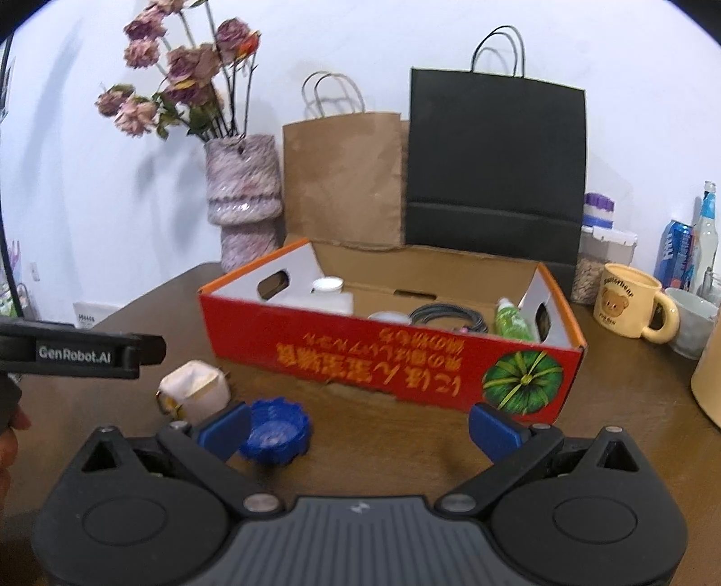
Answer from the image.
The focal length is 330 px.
In this image, the depth of the yellow bear mug at pixel (631,307) is roughly 0.331 m.
Measured from the camera, the closer of the spot at pixel (517,181) and the blue ridged cap at pixel (275,435) is the blue ridged cap at pixel (275,435).
Judging by eye, the spot at pixel (117,206) is 0.688 m from the camera.
The estimated distance from the blue ridged cap at pixel (275,435) to the yellow bear mug at pixel (631,307) is 0.438 m.
Of the two, the spot at pixel (438,459) and the spot at pixel (475,102), the one nearest the camera is the spot at pixel (438,459).
Comparing how far the spot at pixel (574,140) and the spot at pixel (177,291) are from the camera, the farther is the spot at pixel (177,291).
The depth of the spot at pixel (550,244) is 0.406 m.
The Euclidean distance from the spot at pixel (517,181) to the spot at pixel (475,102) measures 0.123 m.
